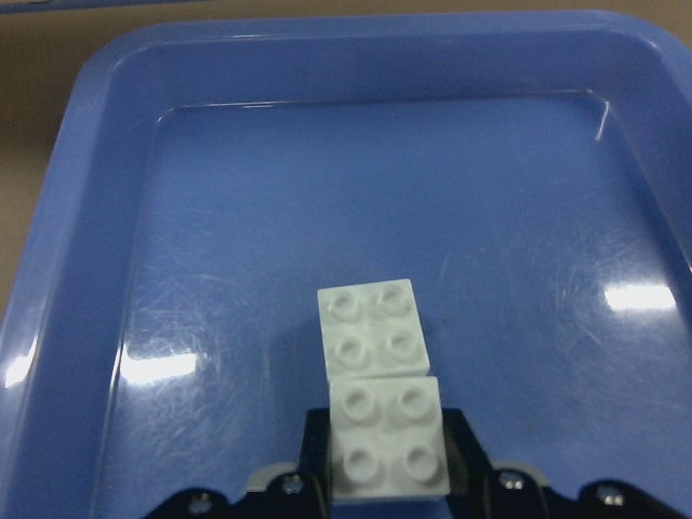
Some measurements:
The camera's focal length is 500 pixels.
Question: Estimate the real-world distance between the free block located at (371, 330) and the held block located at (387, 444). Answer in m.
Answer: About 0.035 m.

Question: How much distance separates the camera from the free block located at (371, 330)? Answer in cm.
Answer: About 15.9 cm.

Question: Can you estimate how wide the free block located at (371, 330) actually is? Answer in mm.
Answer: About 31 mm.

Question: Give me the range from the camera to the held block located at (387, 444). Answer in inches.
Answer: About 5.5 in.

